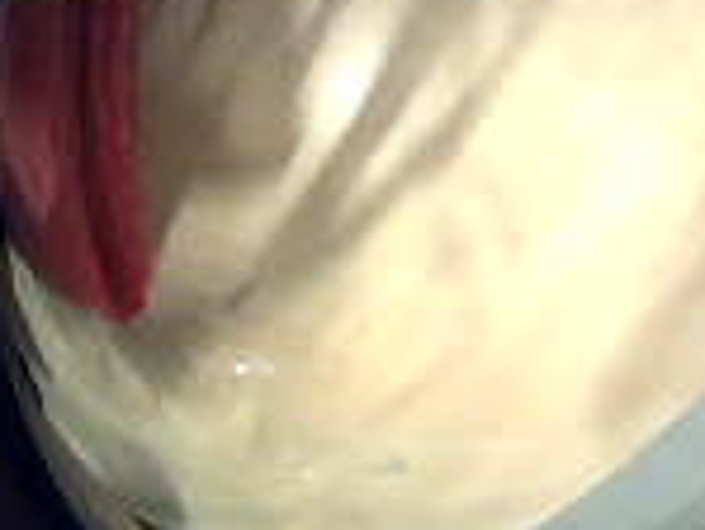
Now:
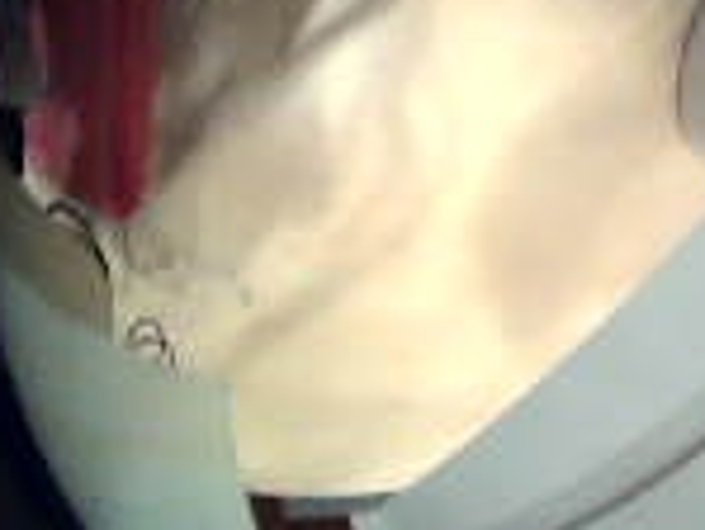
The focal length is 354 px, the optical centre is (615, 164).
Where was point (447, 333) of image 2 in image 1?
[557, 454]
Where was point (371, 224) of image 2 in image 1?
[519, 403]
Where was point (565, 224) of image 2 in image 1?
[664, 363]
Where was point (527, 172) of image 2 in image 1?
[643, 340]
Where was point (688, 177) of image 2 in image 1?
out of view
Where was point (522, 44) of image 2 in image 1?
[653, 261]
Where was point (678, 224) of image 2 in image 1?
out of view
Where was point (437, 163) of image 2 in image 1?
[578, 354]
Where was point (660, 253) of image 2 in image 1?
out of view
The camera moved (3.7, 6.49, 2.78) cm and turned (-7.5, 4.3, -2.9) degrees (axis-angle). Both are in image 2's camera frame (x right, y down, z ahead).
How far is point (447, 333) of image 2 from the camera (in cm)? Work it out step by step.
In image 1: (557, 454)
Lens distortion: too large to triangulate
Estimated depth ≈ 18.7 cm
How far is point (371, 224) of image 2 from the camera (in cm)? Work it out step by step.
In image 1: (519, 403)
Lens distortion: too large to triangulate
Estimated depth ≈ 12.3 cm
